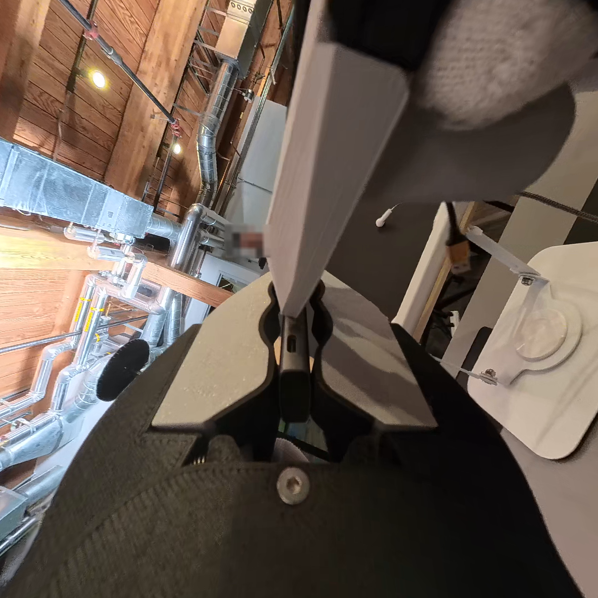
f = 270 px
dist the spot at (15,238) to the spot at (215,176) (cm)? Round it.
Estimated: 217 cm.

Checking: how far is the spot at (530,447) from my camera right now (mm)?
I'd say 276 mm.

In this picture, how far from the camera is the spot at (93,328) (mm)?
Roughly 2636 mm.

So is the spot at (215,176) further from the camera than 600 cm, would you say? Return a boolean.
False

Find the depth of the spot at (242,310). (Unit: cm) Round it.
I'd say 10 cm.

